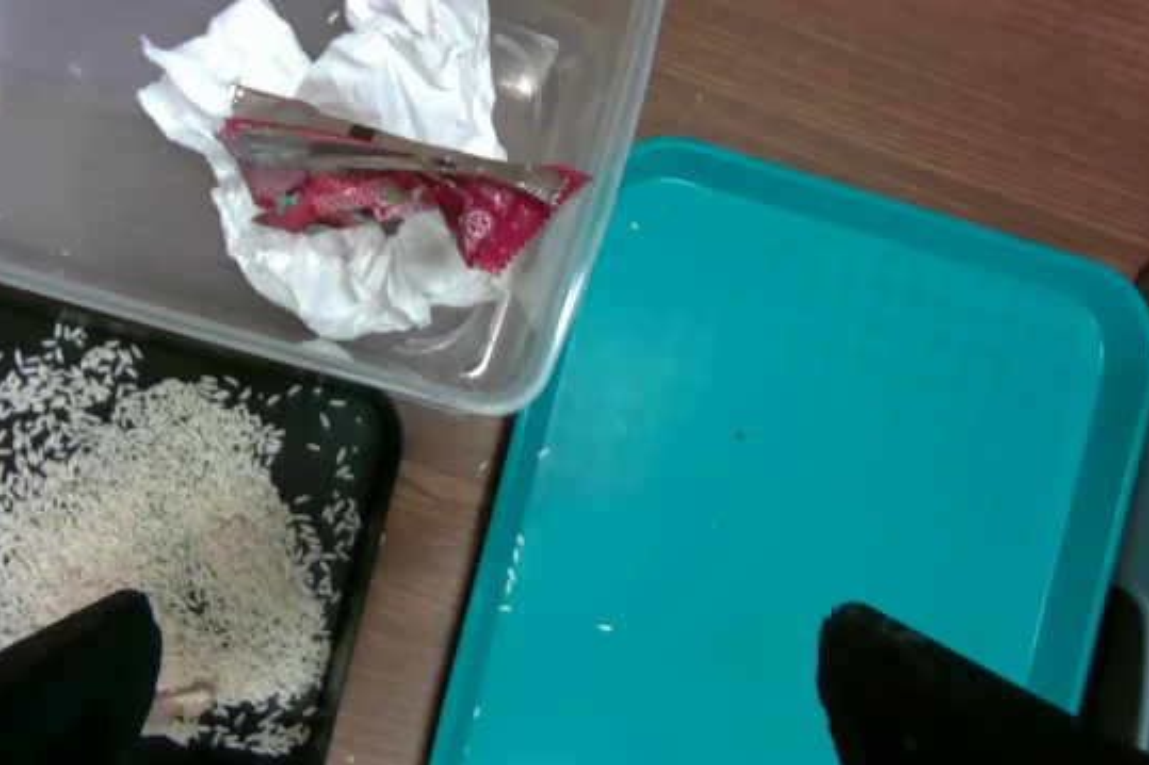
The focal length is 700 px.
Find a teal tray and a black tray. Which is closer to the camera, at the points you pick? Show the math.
Teal tray: at (828, 429), depth ≈ 33.5 cm
Black tray: at (9, 316), depth ≈ 29.4 cm
Compare the depths: 29.4 < 33.5
Closer: black tray
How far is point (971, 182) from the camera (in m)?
0.35
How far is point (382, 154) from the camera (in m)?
0.22
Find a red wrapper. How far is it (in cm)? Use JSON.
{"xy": [331, 182], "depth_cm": 25.9}
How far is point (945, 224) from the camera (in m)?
0.33
